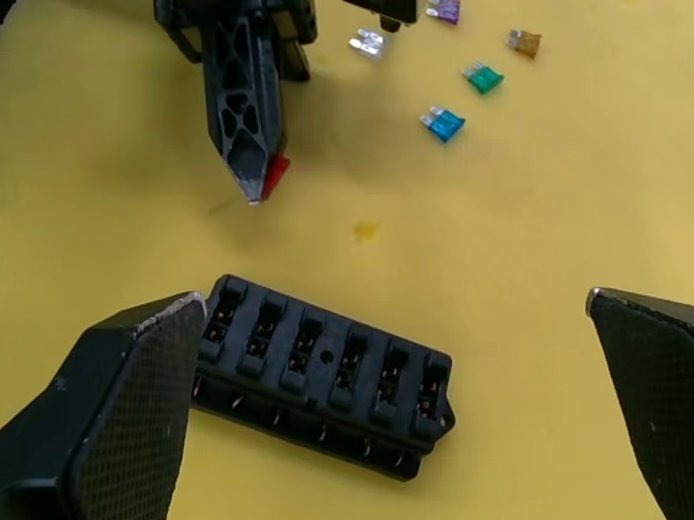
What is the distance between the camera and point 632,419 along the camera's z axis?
91mm

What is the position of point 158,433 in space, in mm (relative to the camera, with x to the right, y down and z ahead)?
(-27, 24, 79)

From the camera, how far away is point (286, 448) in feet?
0.646

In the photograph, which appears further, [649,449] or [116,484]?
[649,449]

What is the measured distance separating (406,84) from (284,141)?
0.084 m

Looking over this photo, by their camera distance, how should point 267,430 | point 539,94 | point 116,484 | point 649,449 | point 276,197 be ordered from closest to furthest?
point 116,484 < point 649,449 < point 267,430 < point 276,197 < point 539,94

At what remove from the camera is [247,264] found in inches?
8.90

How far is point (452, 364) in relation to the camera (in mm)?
203

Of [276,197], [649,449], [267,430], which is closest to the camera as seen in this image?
[649,449]

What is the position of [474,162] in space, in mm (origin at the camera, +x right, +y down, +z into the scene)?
(63, -48, 278)

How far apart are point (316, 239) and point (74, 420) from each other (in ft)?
0.590

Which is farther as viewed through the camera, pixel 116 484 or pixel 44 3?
pixel 44 3

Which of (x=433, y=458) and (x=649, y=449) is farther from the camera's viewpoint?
(x=433, y=458)

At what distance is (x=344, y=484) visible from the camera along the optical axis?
195mm

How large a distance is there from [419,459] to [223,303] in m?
0.089

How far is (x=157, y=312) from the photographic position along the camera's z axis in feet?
0.274

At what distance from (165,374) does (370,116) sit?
217 mm

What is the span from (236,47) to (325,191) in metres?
0.070

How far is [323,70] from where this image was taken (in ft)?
0.936

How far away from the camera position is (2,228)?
0.213 meters

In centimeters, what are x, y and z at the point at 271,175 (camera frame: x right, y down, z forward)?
(-3.2, -3.5, 23.6)

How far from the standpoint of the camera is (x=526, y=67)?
0.321 meters

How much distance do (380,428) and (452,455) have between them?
0.038 metres
